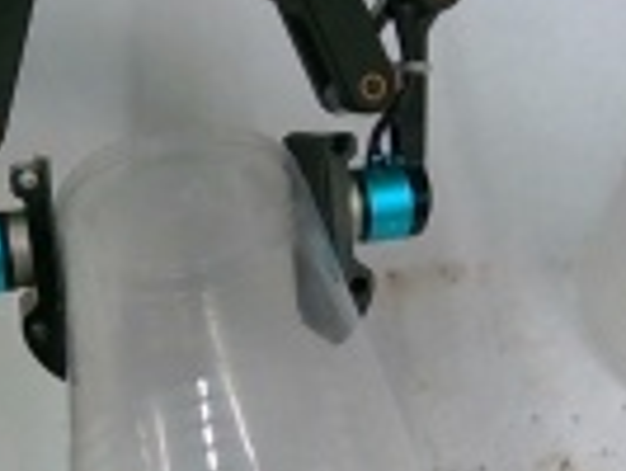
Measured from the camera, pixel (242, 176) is 175 mm away.
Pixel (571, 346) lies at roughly 293 mm from the camera.
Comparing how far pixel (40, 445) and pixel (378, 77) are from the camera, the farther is pixel (40, 445).
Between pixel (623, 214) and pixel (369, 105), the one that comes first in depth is pixel (369, 105).
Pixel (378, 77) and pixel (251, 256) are 54 mm apart.
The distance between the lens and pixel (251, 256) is 161 mm.
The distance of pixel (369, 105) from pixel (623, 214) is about 99 mm.
